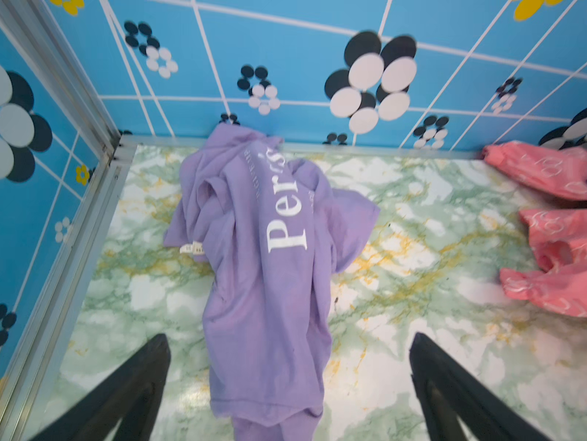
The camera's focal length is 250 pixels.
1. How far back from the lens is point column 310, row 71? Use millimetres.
~379 millimetres
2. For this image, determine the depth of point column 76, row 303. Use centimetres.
~30.2 centimetres
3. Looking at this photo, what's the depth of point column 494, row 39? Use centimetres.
~35.8 centimetres
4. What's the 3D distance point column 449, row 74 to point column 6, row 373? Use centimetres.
~73.0 centimetres
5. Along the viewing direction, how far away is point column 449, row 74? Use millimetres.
~401 millimetres
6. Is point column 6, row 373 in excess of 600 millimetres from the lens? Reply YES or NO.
NO
